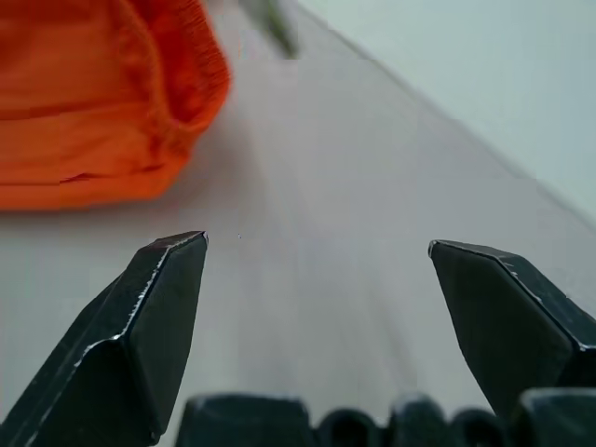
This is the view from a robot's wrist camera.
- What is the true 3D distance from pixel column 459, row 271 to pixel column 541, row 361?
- 2.9 cm.
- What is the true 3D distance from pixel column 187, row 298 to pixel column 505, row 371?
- 6.6 cm.
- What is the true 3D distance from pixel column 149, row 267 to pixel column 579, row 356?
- 7.3 cm.
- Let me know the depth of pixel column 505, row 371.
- 6.9 cm.
